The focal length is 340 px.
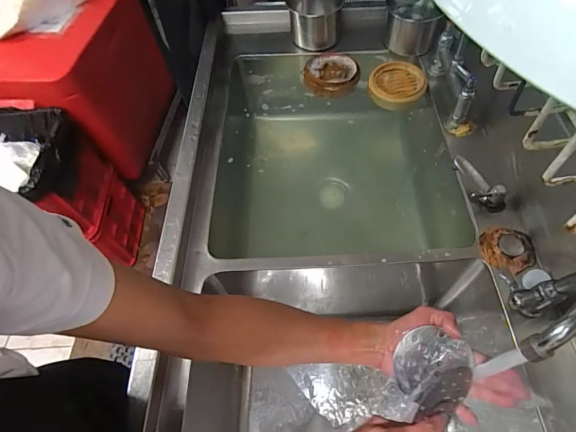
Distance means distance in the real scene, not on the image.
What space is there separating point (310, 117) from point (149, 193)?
3.822ft

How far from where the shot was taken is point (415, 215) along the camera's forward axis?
1102 millimetres

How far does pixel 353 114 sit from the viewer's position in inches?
39.57

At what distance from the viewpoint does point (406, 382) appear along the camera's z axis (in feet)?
1.377

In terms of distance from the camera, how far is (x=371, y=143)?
1029 millimetres

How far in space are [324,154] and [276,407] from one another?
0.752 m

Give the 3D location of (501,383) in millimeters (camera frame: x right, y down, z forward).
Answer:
(262, 205, 395)

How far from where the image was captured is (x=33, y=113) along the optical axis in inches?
50.84

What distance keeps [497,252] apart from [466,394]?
283mm

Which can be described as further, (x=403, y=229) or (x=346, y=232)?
(x=346, y=232)

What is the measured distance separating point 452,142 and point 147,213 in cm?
147.4

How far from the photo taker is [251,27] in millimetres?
1080

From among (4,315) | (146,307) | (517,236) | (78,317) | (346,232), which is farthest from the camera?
(346,232)

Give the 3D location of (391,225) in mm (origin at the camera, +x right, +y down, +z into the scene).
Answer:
(362, 33, 1154)

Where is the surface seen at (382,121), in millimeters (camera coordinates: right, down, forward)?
(283, -281, 989)

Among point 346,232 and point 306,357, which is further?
point 346,232

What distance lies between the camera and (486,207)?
2.106 feet

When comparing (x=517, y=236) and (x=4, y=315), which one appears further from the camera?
(x=517, y=236)

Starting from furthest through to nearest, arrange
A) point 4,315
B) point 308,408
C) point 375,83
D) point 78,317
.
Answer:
point 375,83, point 308,408, point 78,317, point 4,315

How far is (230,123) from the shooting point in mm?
1086

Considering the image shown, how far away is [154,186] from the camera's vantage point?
6.171 feet

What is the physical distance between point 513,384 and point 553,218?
13.17 inches

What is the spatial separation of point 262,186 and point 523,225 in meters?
0.929
